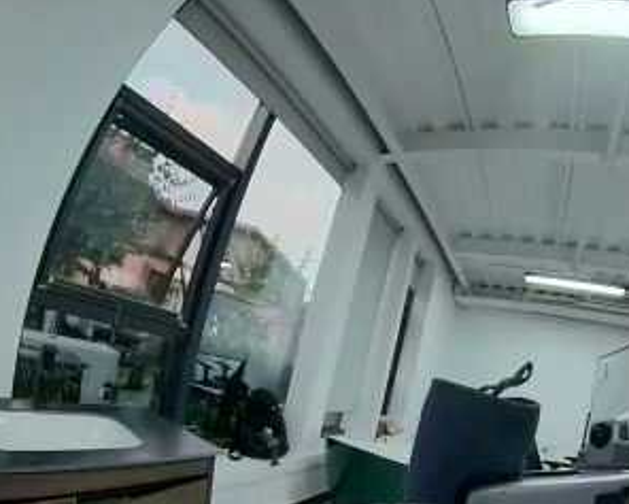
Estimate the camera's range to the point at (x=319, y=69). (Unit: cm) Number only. 198.6
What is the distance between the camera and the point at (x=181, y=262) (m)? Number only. 1.726
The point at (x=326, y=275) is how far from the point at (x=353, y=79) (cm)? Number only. 130.6
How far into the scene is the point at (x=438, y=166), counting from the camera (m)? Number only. 2.788
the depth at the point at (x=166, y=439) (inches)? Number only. 34.1
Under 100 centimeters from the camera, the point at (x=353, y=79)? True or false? False.
